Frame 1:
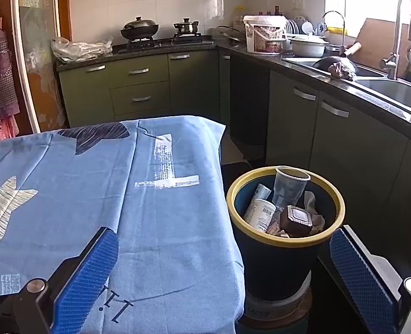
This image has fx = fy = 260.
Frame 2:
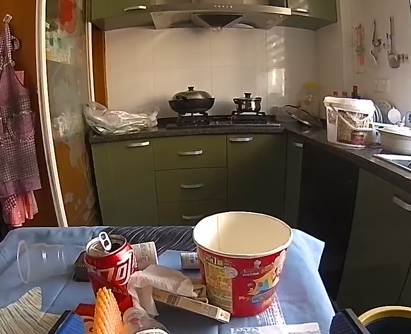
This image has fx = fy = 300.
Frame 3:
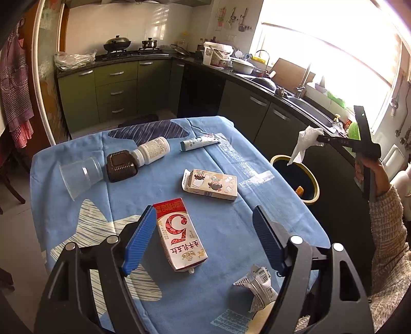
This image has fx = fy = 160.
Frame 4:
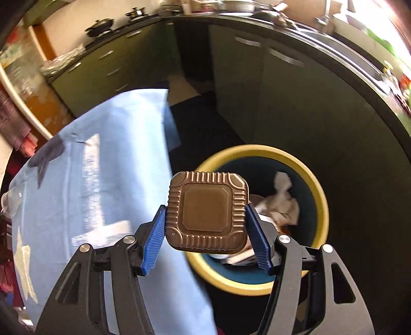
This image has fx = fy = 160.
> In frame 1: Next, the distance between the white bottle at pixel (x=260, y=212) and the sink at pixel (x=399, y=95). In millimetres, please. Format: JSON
{"value_mm": 868}
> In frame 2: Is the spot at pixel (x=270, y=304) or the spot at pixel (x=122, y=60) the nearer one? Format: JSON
{"value": "spot at pixel (x=270, y=304)"}
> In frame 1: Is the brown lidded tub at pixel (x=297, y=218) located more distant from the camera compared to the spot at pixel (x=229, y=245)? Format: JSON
{"value": true}
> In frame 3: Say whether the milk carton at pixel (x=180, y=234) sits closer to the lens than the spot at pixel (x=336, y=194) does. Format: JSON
{"value": true}
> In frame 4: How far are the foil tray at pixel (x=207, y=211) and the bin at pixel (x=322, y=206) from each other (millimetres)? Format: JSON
{"value_mm": 203}
